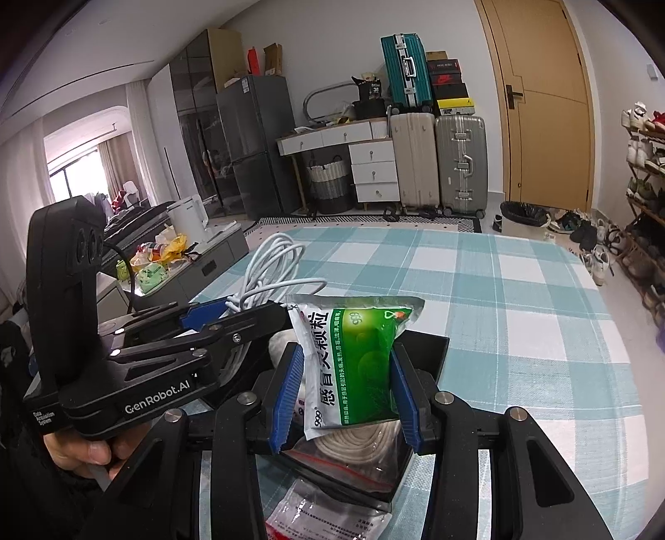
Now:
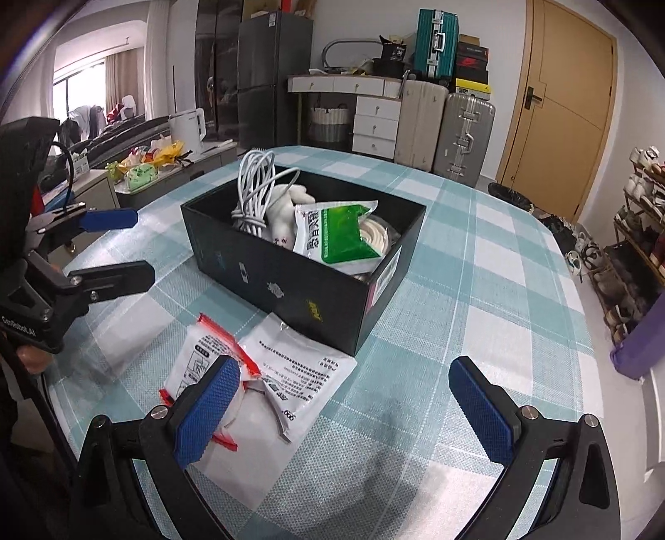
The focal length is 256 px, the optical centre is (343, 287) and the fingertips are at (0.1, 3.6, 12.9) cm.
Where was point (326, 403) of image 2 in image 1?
out of view
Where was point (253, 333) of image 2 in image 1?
[288, 501]
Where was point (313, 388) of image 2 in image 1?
out of view
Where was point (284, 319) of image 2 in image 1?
[315, 484]
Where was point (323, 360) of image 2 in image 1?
[358, 522]
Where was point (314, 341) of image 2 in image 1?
[346, 503]
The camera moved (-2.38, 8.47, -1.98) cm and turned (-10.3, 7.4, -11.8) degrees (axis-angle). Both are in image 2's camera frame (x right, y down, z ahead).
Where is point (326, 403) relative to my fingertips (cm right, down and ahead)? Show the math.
Same point in image 1: out of view, so can't triangulate
Depth by eye ≈ 14.5 cm
Right of the camera ≈ -1.1 cm
Down from the camera ≈ 7.1 cm
Offset = (right, down, depth) − fingertips = (-1.1, 7.1, 14.5) − (0.1, 3.6, 12.9) = (-1.2, 3.5, 1.6) cm
Would closing now pinch that exact spot? no
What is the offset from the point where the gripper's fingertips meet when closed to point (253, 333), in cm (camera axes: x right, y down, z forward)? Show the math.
Same point in image 1: (288, 501)
Lens distortion: too large to triangulate
Depth by eye ≈ 17.3 cm
Right of the camera ≈ -6.5 cm
Down from the camera ≈ 3.3 cm
Offset = (right, down, depth) − fingertips = (-6.5, 3.3, 17.3) − (0.1, 3.6, 12.9) = (-6.6, -0.3, 4.4) cm
Would closing now pinch that exact spot? no
